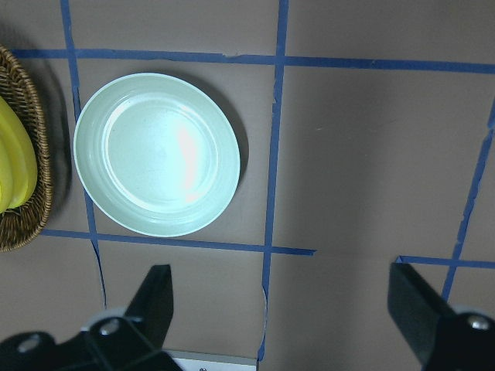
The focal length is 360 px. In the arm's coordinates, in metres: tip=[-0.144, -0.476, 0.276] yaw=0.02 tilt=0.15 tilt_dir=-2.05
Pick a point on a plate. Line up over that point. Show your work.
Plate: at (157, 158)
Spot straight below the gripper: (285, 138)
Offset right in the image ≈ -0.156 m
Offset up in the image ≈ -0.024 m
Image right, in the arm's axes = (cos(yaw), sin(yaw)) = (cos(0.02), sin(0.02)) = (1.000, 0.020)
Image up, in the arm's axes = (-sin(yaw), cos(yaw)) = (-0.020, 1.000)
Move = offset right * image right + offset up * image up = -0.156 * (1.000, 0.020) + (-0.024) * (-0.020, 1.000) = (-0.156, -0.027) m
Target = tip + move = (-0.144, -0.476) + (-0.156, -0.027) = (-0.300, -0.503) m
Distance to move = sqrt((-0.156)^2 + (-0.027)^2) = 0.158 m
Lined up to begin with (within 0.02 m)? 0.158 >= 0.02, so no
